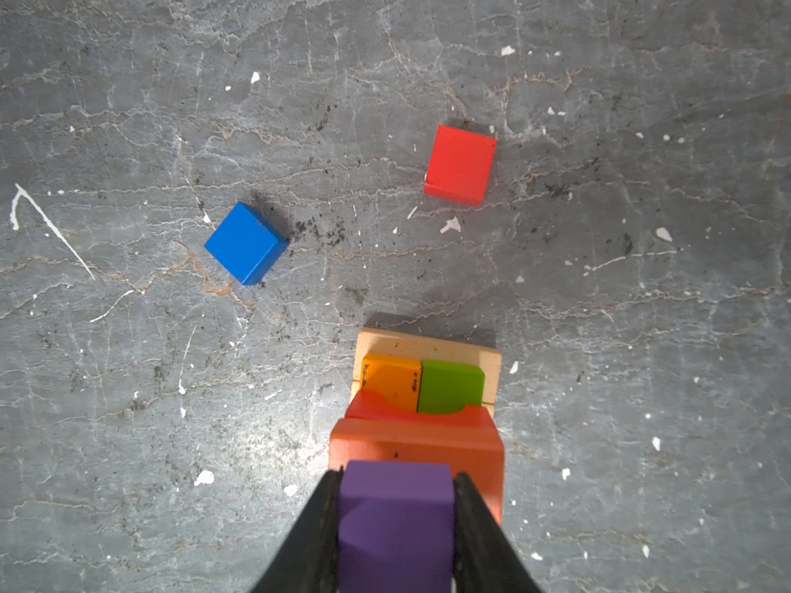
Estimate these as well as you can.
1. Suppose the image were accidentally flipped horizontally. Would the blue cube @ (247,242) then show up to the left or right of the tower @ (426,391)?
right
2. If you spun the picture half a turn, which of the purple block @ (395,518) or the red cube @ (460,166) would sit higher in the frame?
the purple block
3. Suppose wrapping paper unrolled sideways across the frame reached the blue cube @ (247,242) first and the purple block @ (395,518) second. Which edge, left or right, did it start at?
left
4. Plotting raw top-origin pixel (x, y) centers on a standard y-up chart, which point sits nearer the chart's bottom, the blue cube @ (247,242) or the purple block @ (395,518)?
the blue cube
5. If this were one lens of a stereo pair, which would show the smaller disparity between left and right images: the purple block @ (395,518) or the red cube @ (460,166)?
the red cube
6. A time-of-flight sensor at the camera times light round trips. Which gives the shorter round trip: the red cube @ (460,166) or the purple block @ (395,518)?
the purple block
